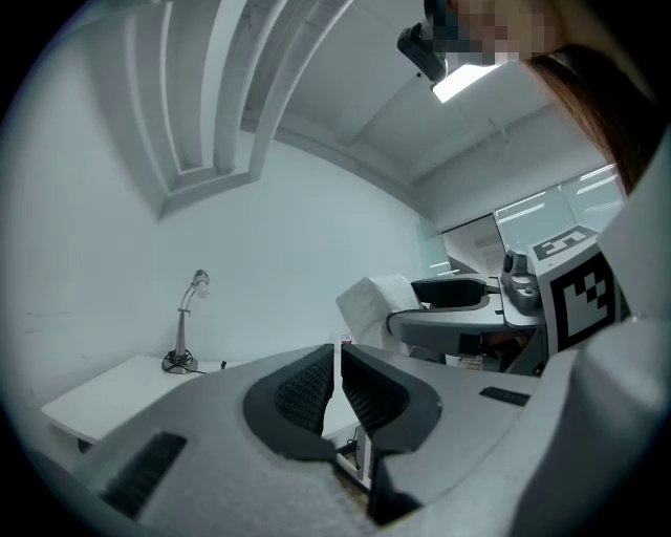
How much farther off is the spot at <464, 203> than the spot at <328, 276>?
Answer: 96.6 centimetres.
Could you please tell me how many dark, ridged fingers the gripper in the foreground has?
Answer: Two fingers
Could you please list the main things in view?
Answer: Lamp, white table, grippers, black-and-white marker, person
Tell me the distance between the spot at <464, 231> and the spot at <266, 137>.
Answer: Best guess: 486.5 centimetres.
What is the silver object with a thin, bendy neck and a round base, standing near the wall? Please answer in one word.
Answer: Lamp
